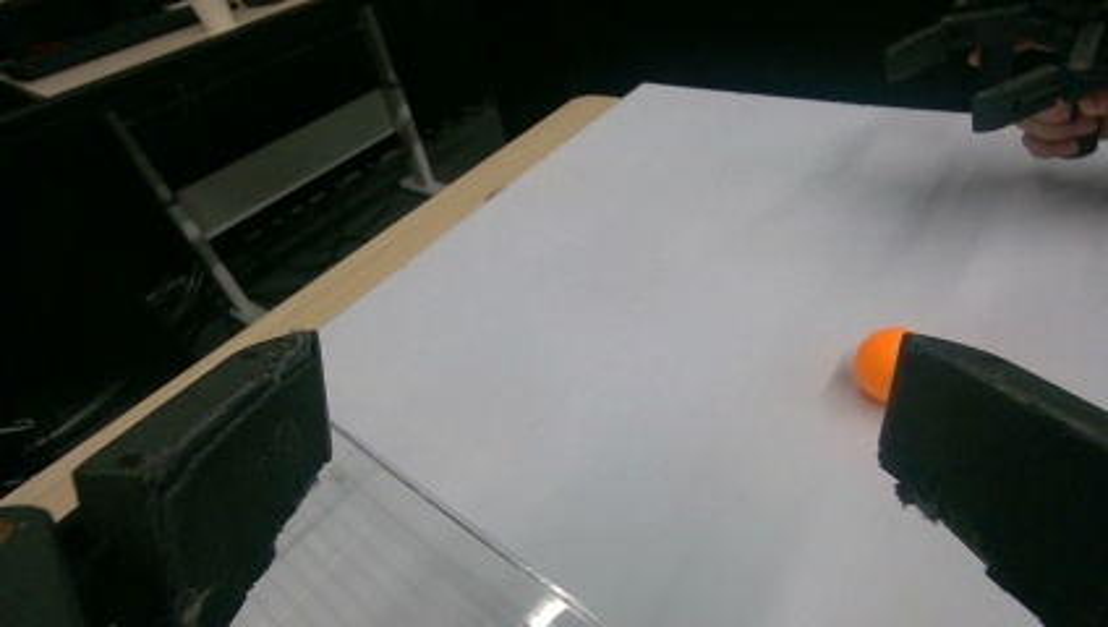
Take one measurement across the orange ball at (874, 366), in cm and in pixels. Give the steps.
Physical size ≈ 3.5 cm
Edges: (867, 392), (885, 329)
Apparent size = √((885 − 867)² + (392 − 329)²) = 66 px
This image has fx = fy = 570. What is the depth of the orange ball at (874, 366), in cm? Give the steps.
Depth = focal length × physical size / apparent size = 570 × 3.5 / 66 = 30.2 cm
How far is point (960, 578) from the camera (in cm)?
24.2
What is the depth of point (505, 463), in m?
0.33
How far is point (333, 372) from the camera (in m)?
0.41
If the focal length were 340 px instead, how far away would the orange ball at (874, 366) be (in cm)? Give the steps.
Depth = focal length × physical size / apparent size = 340 × 3.5 / 66 = 18.0 cm
